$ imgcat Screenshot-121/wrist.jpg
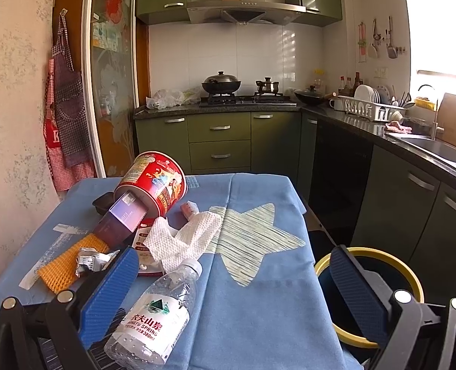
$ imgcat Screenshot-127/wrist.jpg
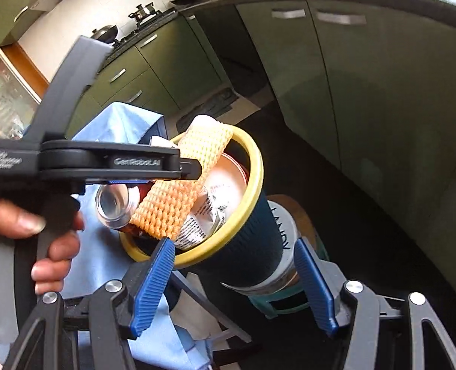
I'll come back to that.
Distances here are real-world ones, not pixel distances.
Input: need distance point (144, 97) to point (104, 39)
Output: ~599 millimetres
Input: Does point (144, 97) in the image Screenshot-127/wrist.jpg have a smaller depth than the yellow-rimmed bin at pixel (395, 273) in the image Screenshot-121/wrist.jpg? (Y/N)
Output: N
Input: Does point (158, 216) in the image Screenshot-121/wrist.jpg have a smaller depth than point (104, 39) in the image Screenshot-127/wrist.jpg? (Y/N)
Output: Y
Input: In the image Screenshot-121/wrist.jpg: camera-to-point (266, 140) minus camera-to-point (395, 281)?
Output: ~1385 millimetres
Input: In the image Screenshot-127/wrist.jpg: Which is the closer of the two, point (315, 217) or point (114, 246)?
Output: point (114, 246)
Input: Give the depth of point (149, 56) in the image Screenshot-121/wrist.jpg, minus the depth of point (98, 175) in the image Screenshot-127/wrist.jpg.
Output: 1746 millimetres
